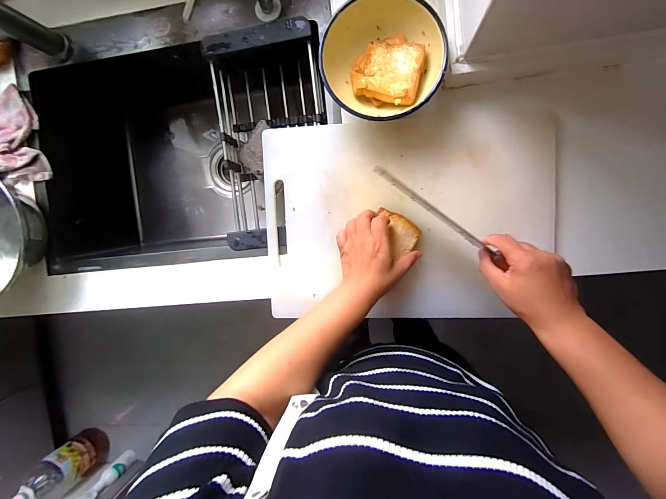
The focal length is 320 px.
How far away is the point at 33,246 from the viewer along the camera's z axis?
1.815 ft

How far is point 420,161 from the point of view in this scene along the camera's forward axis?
1.571ft

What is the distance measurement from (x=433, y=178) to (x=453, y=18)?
216 millimetres

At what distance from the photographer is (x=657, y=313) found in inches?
39.41

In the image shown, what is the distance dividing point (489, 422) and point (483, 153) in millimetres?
370

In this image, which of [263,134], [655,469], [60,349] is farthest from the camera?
[60,349]

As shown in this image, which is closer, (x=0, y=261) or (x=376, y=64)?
(x=376, y=64)

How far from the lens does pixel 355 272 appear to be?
0.439 m

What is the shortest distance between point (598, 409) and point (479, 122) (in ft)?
1.266

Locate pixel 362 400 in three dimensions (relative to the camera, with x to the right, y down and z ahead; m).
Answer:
(0.025, 0.126, 0.266)

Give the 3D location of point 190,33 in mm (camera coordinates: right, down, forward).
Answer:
(-231, -354, 518)

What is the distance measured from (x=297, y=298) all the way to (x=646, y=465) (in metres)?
0.436

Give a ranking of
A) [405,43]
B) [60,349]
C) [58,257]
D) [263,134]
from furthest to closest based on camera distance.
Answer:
[60,349], [58,257], [263,134], [405,43]

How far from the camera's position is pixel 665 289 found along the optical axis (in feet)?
3.226

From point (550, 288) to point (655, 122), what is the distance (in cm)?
33.8

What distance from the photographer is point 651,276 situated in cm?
100.6

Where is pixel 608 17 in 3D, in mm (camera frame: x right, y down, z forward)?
(390, -327, 421)

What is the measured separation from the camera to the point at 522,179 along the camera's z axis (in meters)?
0.457

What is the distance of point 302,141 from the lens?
49.9 cm

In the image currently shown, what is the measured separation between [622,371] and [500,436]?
0.171 metres

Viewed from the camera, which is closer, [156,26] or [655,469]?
[655,469]

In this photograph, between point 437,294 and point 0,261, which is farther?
point 0,261

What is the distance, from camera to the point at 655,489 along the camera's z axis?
0.916ft
